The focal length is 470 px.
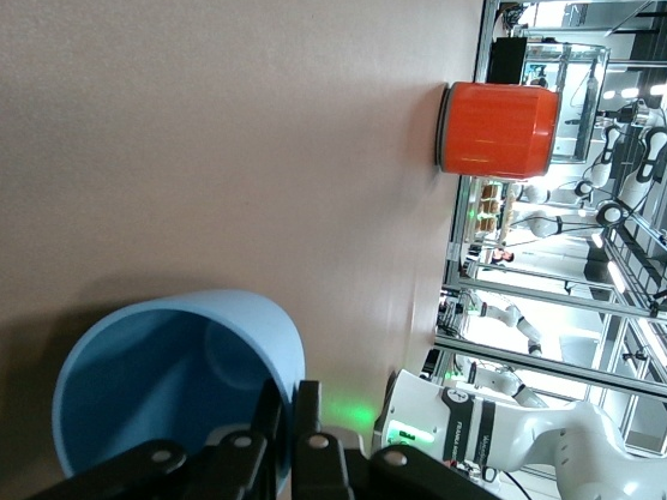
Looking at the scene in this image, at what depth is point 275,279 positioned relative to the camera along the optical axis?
1.062ft

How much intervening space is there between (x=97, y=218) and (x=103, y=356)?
0.169ft

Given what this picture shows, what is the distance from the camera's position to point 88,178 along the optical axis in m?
0.16

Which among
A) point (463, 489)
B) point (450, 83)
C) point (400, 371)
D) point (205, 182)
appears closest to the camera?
point (463, 489)

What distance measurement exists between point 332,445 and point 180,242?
0.14 metres

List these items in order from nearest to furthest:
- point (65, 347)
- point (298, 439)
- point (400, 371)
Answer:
point (298, 439) < point (65, 347) < point (400, 371)

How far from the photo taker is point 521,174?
2.936ft

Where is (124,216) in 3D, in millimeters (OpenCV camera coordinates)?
(-83, -13, 182)

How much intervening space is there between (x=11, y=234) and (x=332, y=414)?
434 millimetres

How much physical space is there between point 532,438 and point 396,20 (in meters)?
0.68

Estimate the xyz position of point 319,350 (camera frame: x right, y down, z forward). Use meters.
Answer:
(-0.013, 0.095, 0.441)

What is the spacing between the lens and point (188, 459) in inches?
4.55

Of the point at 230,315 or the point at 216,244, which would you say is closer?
the point at 230,315

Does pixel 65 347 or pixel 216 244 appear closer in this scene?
pixel 65 347

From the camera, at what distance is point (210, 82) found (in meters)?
0.22

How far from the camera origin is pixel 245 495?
0.09 metres

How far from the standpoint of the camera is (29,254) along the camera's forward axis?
0.478 ft

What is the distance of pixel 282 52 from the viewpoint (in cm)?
28.2

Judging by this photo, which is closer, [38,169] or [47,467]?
[38,169]

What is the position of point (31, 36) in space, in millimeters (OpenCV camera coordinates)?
(-91, -64, 136)

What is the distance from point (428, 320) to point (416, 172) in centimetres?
62.3

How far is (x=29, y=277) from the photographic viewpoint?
147 mm

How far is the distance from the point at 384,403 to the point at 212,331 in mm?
648
